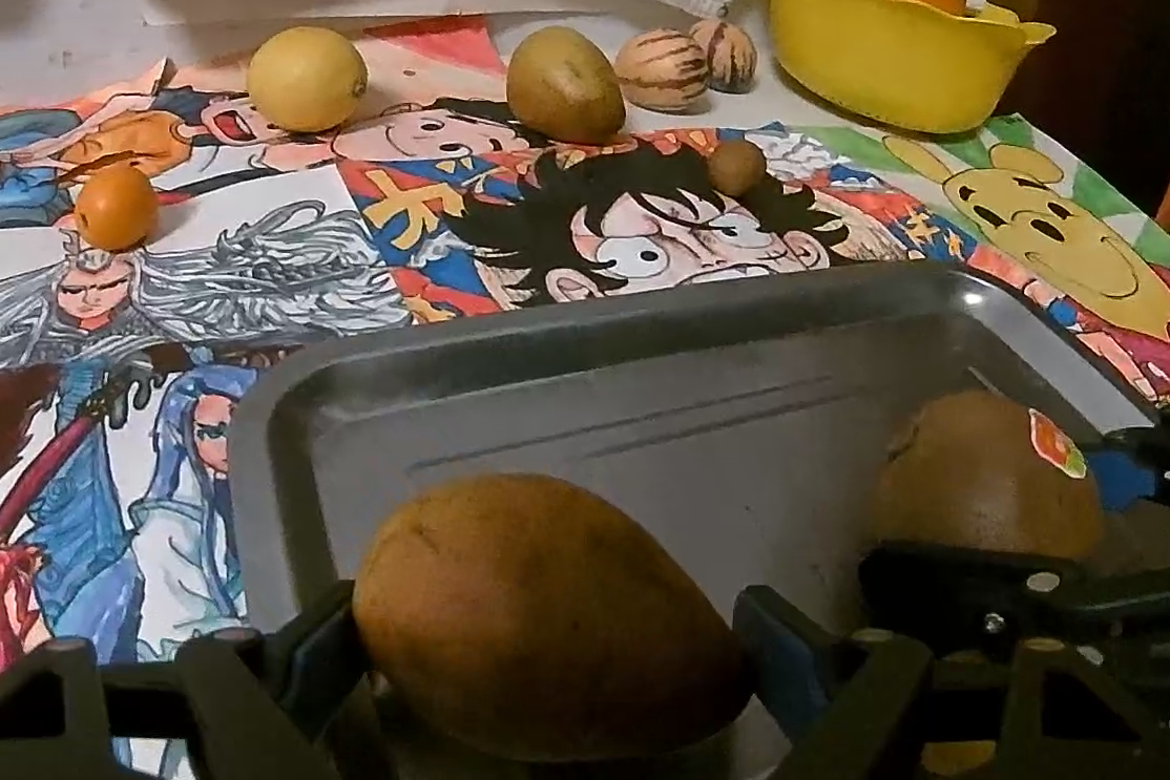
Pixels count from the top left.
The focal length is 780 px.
real distance the brown pear-shaped fruit at (520, 611) to the yellow bowl at (899, 62): 0.443 meters
the brown pear-shaped fruit at (520, 611) width (real): 0.060 meters
the yellow bowl at (899, 62) depth from viewpoint: 0.415 meters
